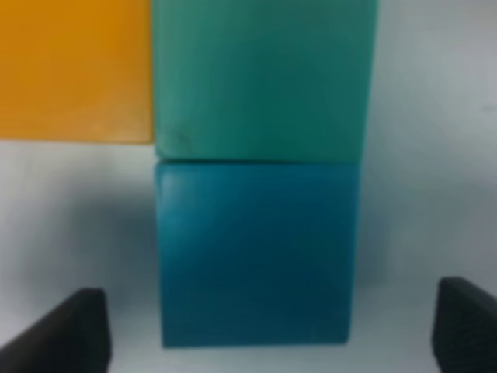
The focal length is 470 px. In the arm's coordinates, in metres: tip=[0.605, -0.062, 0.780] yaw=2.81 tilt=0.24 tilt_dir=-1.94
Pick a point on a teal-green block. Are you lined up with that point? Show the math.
Teal-green block: at (264, 78)
Spot straight below the gripper: (259, 304)
Gap right in the image ≈ -0.001 m
Gap up in the image ≈ 0.055 m
Image right, in the arm's axes = (cos(yaw), sin(yaw)) = (cos(2.81), sin(2.81)) = (-0.946, 0.326)
Image up, in the arm's axes = (-sin(yaw), cos(yaw)) = (-0.326, -0.946)
Move = gap right · image right + gap up · image up = -0.001 · (-0.946, 0.326) + 0.055 · (-0.326, -0.946) = (-0.017, -0.052) m
Goal = tip + move = (0.605, -0.062) + (-0.017, -0.052) = (0.588, -0.114) m
Length of the move = √((-0.017)² + (-0.052)²) = 0.055 m
Lined up (within 0.02 m)? 0.055 ≥ 0.02, so no
